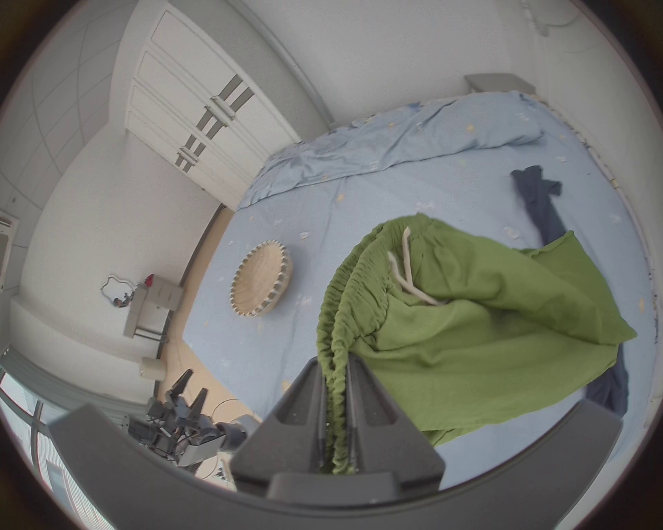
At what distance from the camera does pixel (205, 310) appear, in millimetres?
806 mm or so.
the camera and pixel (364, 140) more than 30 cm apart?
yep
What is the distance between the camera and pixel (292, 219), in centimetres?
Around 72.6 cm.
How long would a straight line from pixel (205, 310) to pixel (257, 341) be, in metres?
Close to 0.502 m.
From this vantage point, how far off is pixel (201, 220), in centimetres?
About 280.6 cm.
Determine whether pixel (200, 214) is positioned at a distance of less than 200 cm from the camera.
nope
